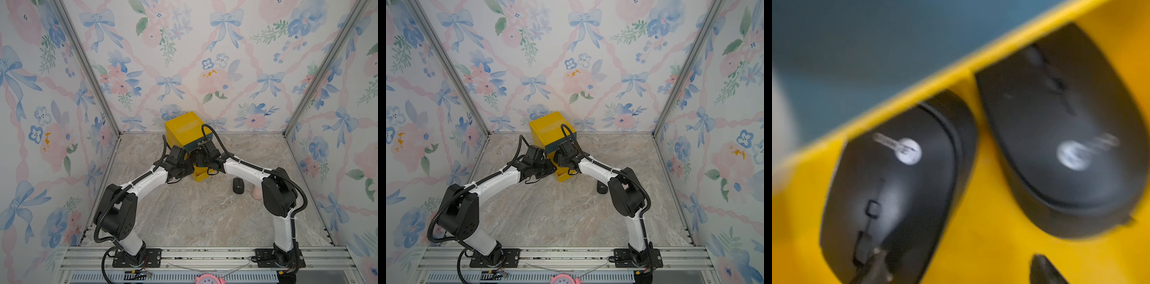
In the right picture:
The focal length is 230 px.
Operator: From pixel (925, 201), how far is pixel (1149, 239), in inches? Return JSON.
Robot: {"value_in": 5.0}
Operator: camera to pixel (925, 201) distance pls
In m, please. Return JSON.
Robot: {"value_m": 0.102}
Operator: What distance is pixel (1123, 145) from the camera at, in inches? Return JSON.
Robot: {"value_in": 4.2}
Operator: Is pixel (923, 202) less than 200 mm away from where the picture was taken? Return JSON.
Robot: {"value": true}
